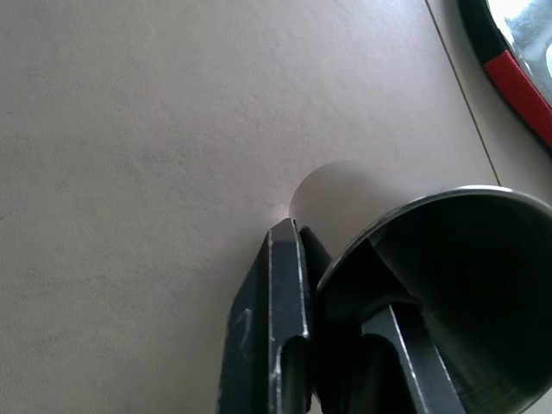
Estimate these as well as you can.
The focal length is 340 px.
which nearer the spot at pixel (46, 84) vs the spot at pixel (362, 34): The spot at pixel (46, 84)
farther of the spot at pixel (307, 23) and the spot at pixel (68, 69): The spot at pixel (307, 23)
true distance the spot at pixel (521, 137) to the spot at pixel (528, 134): 9 millimetres
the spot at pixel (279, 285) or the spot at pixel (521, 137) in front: The spot at pixel (279, 285)
